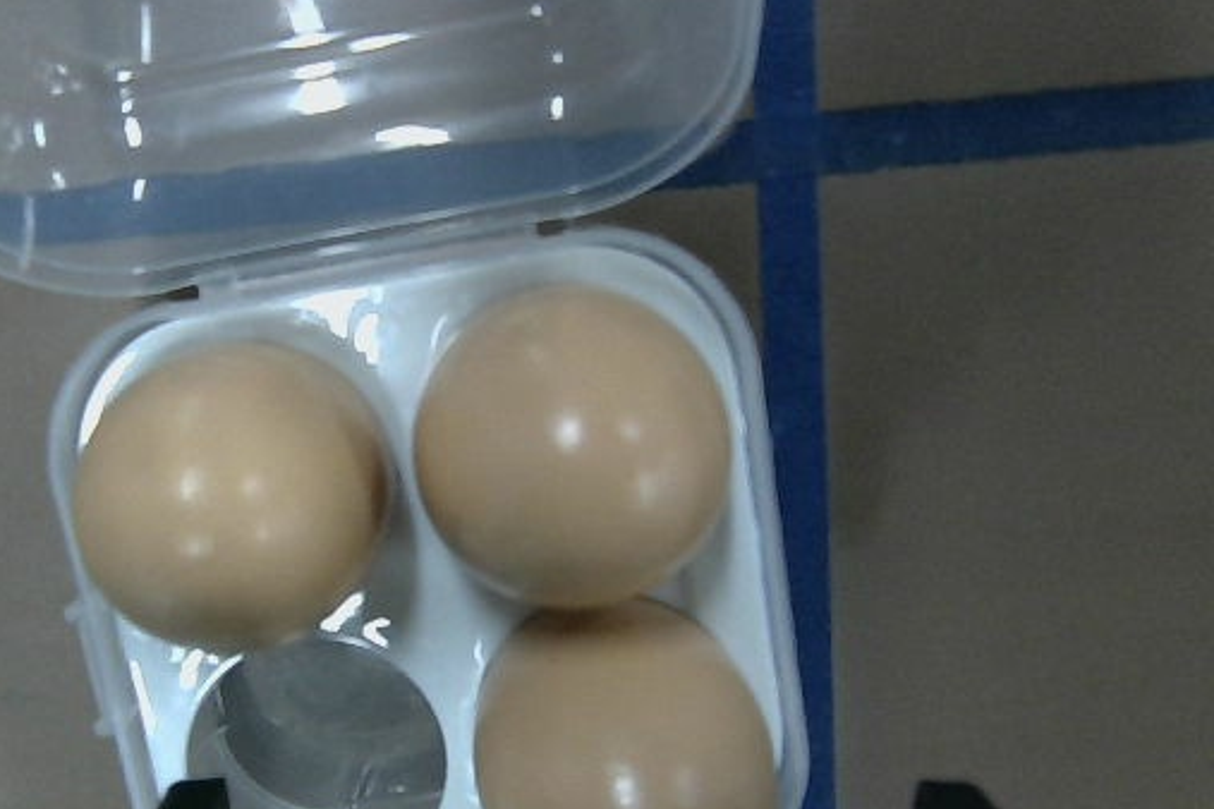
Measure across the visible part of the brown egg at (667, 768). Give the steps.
Actual span ≈ 4.0 cm
Endpoints: (479, 794), (771, 755)
Span in pixels = √((771 - 479)² + (794 - 755)²) = 295 px
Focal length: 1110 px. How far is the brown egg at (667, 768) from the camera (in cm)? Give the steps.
Distance from the camera = focal length · actual span / span in pixels = 1110 · 4.0 / 295 = 15.1 cm
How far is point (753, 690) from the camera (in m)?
0.162
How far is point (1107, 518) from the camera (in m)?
0.190
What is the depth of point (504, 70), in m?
0.178
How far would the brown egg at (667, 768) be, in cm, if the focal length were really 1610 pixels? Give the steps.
Distance from the camera = focal length · actual span / span in pixels = 1610 · 4.0 / 295 = 21.8 cm
